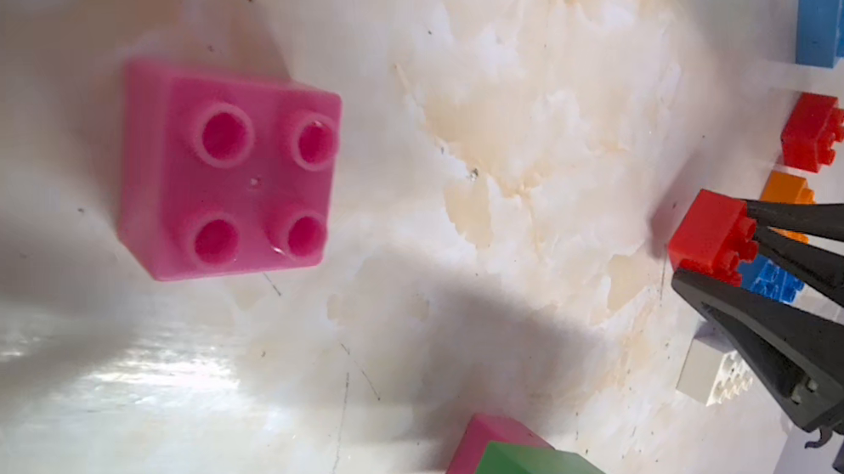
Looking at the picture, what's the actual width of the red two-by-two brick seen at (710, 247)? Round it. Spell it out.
Four centimetres.
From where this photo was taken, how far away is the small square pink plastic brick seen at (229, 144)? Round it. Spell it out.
Nine centimetres.
